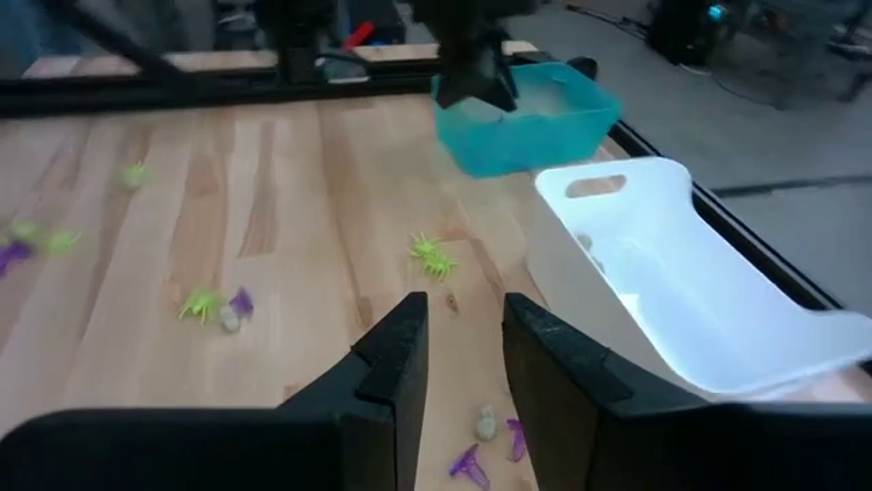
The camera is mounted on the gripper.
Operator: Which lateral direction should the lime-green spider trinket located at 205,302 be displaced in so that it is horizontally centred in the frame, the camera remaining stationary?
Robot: right
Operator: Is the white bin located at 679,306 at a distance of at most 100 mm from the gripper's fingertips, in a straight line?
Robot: no
